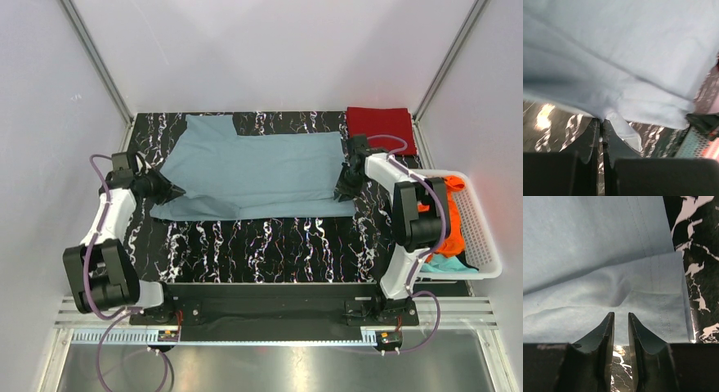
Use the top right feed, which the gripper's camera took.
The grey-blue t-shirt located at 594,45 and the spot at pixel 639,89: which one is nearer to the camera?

the grey-blue t-shirt located at 594,45

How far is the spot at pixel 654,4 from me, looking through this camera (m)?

approximately 0.313 m

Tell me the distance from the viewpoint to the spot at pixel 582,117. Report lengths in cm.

approximately 30.0 cm

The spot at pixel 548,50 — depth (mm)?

approximately 208 mm

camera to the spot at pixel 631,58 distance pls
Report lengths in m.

approximately 0.328 m

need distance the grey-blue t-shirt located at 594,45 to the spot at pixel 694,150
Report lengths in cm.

approximately 61.9 cm

